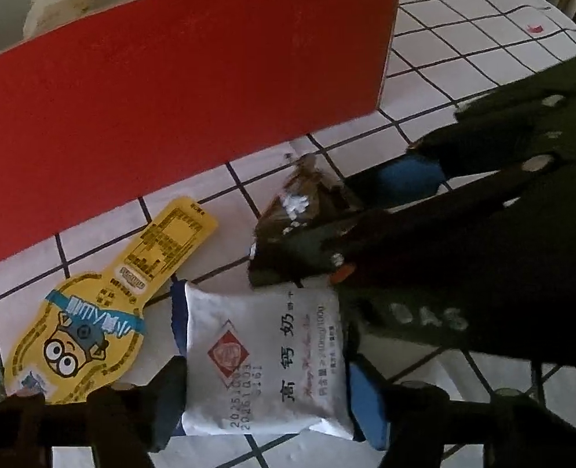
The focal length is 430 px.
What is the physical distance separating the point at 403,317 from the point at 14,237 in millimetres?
184

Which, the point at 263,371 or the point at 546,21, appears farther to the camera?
the point at 546,21

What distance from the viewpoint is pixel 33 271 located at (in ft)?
0.615

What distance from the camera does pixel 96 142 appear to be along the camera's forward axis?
0.537 feet

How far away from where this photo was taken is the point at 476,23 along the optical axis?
30.3 centimetres

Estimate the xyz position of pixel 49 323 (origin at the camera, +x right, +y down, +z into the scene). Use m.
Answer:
(-0.103, 0.038, 0.164)

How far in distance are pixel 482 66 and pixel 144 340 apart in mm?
277

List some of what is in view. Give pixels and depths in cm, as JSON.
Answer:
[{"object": "white packet", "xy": [264, 360], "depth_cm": 13.3}, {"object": "yellow pouch", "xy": [110, 311], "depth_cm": 16.7}]

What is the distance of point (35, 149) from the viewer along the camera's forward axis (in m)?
0.149

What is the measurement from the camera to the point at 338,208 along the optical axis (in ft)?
0.517

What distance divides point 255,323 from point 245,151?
107mm

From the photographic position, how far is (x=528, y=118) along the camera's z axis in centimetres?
11.7

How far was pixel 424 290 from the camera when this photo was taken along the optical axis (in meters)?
0.084

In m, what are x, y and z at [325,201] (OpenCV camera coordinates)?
(0.014, -0.012, 0.157)

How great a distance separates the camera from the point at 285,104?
0.656ft

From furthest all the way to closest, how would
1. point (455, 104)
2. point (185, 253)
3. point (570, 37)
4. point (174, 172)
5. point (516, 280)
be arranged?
1. point (570, 37)
2. point (455, 104)
3. point (174, 172)
4. point (185, 253)
5. point (516, 280)

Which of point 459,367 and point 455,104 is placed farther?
point 455,104

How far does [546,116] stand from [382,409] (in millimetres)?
95
